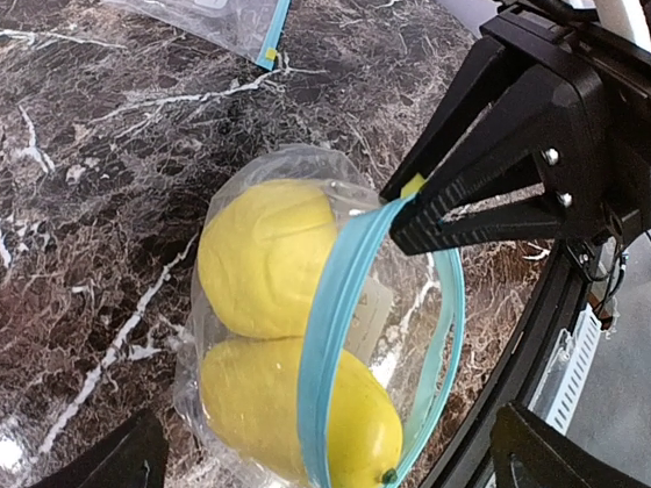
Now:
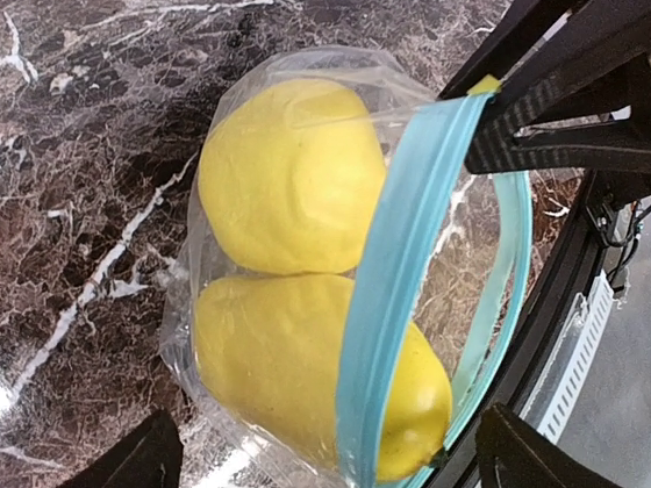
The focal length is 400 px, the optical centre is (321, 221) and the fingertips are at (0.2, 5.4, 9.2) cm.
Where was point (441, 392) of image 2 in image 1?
[393, 426]
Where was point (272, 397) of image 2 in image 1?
[261, 434]
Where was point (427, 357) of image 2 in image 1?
[381, 400]
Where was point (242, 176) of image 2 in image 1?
[230, 266]
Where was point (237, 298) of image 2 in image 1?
[233, 359]
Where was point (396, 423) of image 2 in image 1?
[352, 448]
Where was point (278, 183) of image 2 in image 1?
[258, 271]
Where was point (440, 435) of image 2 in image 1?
[390, 459]
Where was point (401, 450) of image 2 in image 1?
[359, 469]
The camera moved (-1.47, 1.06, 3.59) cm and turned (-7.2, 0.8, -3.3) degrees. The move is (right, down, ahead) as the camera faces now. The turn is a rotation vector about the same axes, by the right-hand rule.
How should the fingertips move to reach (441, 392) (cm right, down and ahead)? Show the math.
In image 1: (393, 426)
Lens distortion: too large to triangulate
Depth ≈ 10.5 cm
Right of the camera ≈ 3.5 cm
Down from the camera ≈ 5.0 cm
Offset = (right, down, depth) - fingertips = (3.5, 5.0, 10.5) - (0.2, 5.4, 9.2) = (3.3, -0.4, 1.3) cm
Is that point where the fingertips would close? maybe
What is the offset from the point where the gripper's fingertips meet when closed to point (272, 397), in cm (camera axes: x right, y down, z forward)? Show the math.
In image 1: (261, 434)
Lens distortion: too large to triangulate
Depth ≈ 11.0 cm
Right of the camera ≈ -1.5 cm
Down from the camera ≈ 5.2 cm
Offset = (right, down, depth) - fingertips = (-1.5, 5.2, 11.0) - (0.2, 5.4, 9.2) = (-1.7, -0.2, 1.8) cm
Is that point where the fingertips would close? no
